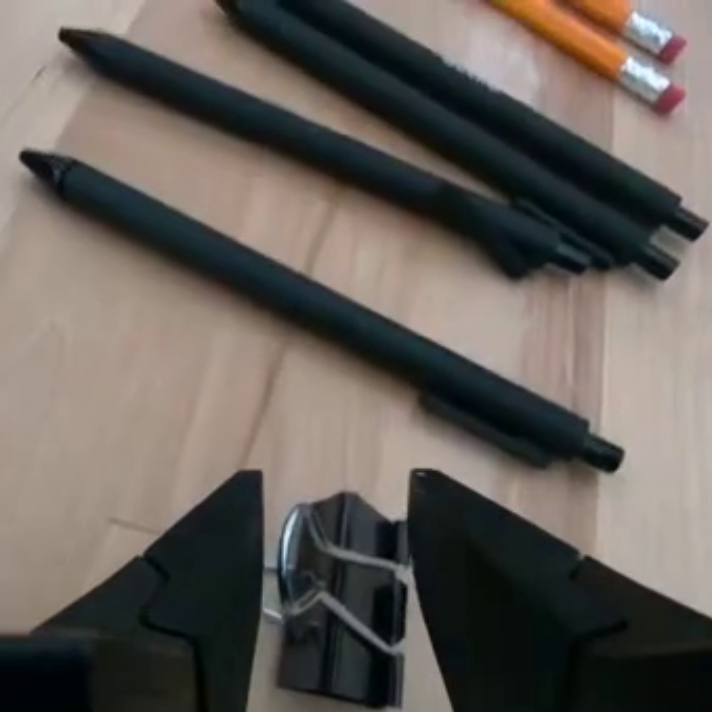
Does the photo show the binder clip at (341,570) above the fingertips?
no
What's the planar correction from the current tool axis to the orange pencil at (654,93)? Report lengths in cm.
right 10; up 6
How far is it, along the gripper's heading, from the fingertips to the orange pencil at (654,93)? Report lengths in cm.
12
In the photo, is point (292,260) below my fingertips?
no
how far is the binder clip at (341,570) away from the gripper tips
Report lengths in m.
0.02
